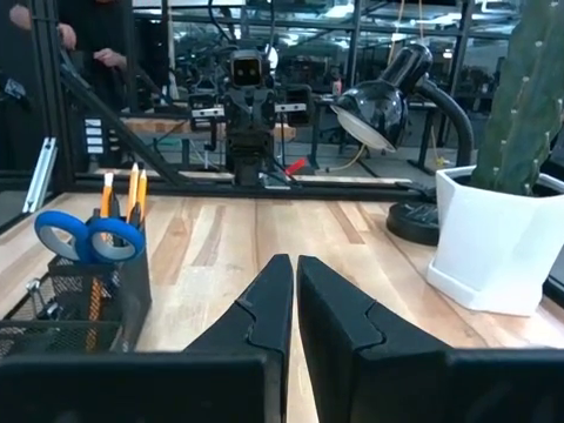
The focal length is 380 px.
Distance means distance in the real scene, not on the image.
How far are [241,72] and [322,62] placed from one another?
439.0 centimetres

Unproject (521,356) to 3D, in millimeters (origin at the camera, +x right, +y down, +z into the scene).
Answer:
(22, 14, 37)

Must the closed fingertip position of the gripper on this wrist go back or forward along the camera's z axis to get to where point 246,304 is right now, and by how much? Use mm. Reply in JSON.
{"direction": "back", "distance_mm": 36}

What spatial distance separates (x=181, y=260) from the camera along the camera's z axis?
19.76 inches

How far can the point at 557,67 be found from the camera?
36.5 cm

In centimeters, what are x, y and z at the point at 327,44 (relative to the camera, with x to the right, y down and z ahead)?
(53.9, -200.6, 458.2)

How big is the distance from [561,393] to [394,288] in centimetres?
44.8

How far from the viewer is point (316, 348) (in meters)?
0.08

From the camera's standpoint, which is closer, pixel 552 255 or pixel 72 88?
pixel 552 255

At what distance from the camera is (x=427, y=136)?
453.2 cm

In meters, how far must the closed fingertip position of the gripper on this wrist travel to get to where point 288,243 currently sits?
0.46

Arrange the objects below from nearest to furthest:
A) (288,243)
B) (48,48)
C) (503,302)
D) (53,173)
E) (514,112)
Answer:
(514,112) < (503,302) < (288,243) < (48,48) < (53,173)

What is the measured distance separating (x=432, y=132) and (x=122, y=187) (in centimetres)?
437.4

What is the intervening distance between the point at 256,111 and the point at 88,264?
357 mm

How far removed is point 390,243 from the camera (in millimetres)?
590

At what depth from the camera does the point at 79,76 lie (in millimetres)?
669

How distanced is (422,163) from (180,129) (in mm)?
3483

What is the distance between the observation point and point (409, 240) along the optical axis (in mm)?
604

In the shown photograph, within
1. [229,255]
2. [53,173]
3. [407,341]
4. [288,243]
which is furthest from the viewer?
[53,173]

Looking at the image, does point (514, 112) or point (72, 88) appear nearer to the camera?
point (514, 112)

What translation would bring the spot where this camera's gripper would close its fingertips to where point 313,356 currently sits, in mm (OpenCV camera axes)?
(1, 15, -24)

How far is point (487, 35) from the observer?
4.92 metres

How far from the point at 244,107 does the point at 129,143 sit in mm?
270

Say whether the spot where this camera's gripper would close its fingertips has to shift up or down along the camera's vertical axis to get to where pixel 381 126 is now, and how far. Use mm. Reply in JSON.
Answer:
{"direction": "up", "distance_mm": 143}

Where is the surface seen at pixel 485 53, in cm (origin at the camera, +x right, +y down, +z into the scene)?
(262.6, -203.8, 499.3)

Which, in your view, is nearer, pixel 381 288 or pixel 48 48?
pixel 381 288

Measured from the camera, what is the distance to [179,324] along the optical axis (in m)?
0.37
